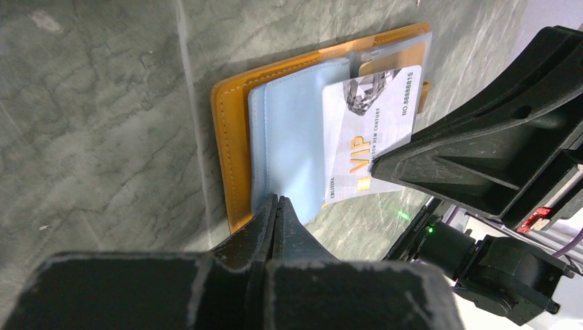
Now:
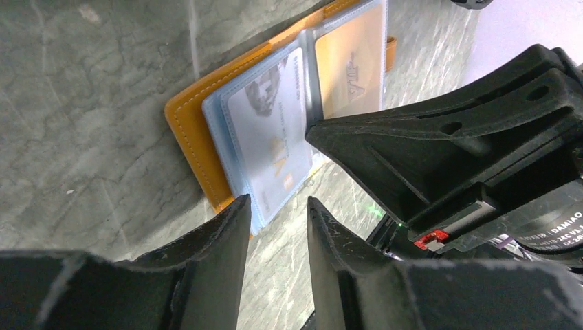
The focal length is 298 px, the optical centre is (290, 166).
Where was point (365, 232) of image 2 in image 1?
[390, 240]
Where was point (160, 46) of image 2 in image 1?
[142, 55]
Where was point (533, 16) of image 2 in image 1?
out of view
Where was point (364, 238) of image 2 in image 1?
[388, 246]
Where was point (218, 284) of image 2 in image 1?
on the gripper
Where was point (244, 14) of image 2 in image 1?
[246, 12]
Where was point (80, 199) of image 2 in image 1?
[57, 233]
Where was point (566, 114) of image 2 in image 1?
moved
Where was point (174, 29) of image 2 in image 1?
[159, 35]
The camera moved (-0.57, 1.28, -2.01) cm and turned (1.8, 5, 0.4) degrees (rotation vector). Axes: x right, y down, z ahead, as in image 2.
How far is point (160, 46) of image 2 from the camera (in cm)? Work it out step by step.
Same point in image 1: (142, 55)
Lens distortion: small
Corrected for the turn = (142, 55) rotated by (-1.8, -5, -0.4) degrees = (109, 62)
Shift in x = 109 − 160 = -51 px
Pixels from centre = 109 − 290 = -181 px
Depth = (focal length × move right − pixels from centre × move ahead) ÷ shift = (298 × (-0.57) − (-181) × (-2.01)) ÷ (-51) = (-169.86 − 363.81) ÷ (-51) = -533.67 ÷ (-51) = 10.5 cm
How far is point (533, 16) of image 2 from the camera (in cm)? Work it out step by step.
Same point in image 1: out of view, so can't triangulate
Estimated depth ≈ 40.3 cm
